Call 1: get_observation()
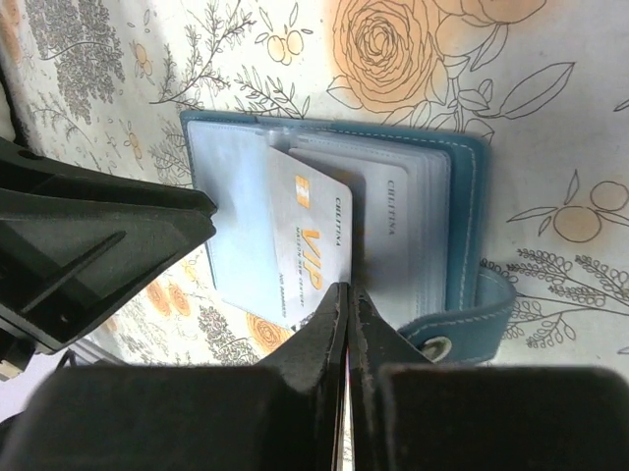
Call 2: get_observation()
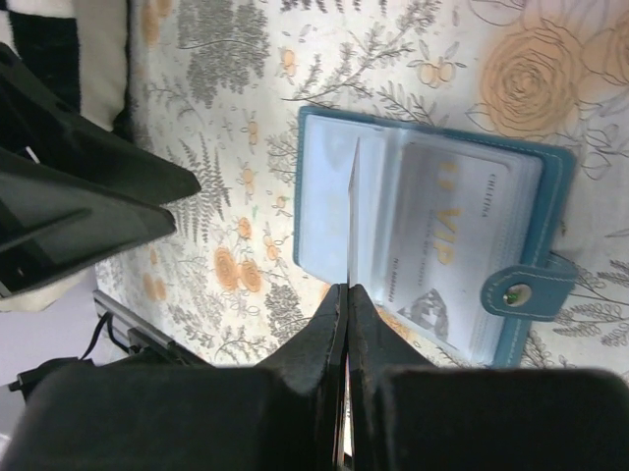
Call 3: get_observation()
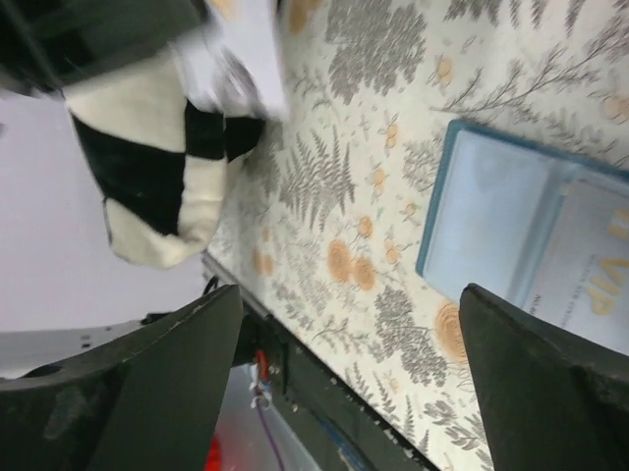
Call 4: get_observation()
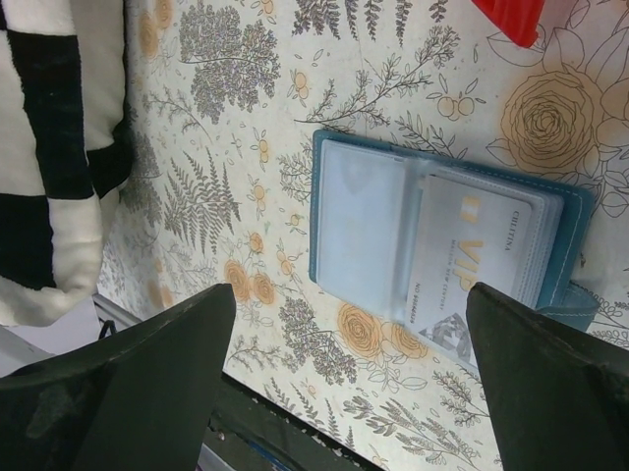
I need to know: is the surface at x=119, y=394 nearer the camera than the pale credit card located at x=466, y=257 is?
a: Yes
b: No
a

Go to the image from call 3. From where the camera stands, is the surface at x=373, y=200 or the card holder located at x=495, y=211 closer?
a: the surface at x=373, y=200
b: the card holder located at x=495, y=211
b

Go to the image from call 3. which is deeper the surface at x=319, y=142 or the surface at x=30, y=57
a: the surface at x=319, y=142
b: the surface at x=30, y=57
a

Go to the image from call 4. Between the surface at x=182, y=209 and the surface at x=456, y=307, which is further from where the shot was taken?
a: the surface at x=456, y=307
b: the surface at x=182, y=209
b

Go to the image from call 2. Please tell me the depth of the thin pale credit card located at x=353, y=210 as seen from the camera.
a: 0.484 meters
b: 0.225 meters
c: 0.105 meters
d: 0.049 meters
b

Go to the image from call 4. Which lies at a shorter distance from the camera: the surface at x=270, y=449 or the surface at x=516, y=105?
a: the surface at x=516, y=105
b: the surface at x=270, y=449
a

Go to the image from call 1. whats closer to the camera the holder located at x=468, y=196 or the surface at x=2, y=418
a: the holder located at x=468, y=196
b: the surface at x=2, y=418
a

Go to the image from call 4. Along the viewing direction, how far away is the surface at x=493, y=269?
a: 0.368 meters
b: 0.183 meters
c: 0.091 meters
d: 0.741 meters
b

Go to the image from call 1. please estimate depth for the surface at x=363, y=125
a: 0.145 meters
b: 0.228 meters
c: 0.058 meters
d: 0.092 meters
a

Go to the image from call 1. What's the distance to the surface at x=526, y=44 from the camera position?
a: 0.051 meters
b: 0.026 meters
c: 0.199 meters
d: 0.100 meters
d

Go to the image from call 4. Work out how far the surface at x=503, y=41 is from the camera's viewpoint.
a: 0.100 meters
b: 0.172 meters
b

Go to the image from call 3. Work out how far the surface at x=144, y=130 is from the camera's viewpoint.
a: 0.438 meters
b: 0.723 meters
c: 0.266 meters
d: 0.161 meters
a

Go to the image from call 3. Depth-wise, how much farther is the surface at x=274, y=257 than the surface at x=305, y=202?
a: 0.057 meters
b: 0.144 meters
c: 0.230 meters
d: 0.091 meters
d

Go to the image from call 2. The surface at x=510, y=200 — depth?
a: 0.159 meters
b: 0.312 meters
a

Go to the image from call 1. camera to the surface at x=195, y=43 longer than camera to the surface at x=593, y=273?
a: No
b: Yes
b

